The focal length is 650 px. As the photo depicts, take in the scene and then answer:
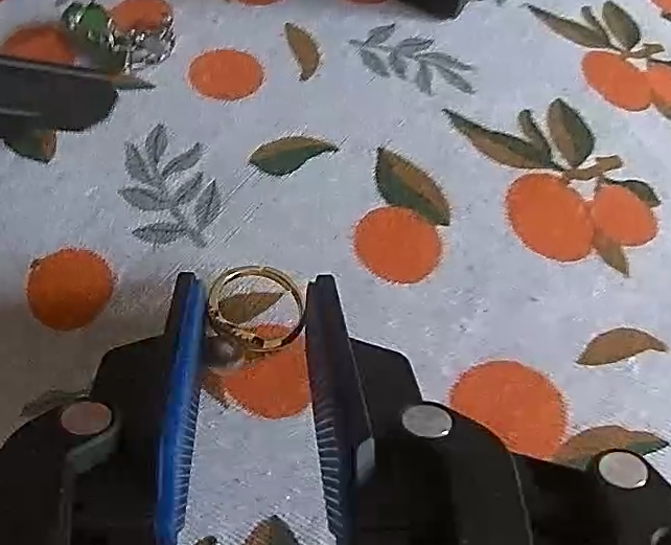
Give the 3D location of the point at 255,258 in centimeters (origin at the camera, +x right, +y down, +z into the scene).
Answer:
(-1.8, -0.3, 14.9)

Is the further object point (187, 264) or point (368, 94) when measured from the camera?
point (368, 94)

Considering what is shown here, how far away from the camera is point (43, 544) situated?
0.06m

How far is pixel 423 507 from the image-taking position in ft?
0.26

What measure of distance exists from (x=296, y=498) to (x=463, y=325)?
53mm

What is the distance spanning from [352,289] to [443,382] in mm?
30

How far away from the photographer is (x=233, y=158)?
6.35 inches

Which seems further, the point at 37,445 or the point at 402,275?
the point at 402,275

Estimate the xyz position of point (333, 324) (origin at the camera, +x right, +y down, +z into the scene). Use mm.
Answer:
(0, 9, 107)

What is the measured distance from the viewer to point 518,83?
184 mm

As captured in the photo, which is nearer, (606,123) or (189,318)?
(189,318)

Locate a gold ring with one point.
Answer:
(254, 309)

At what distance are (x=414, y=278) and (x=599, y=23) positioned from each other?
0.416 feet

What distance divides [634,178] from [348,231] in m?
0.09

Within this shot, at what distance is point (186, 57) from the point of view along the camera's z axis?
0.18m

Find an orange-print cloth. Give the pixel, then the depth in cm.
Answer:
(625, 103), 18.6 cm

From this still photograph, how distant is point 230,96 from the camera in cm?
17.1

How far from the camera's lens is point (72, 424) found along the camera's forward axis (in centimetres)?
7.8

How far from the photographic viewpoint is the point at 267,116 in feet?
0.55
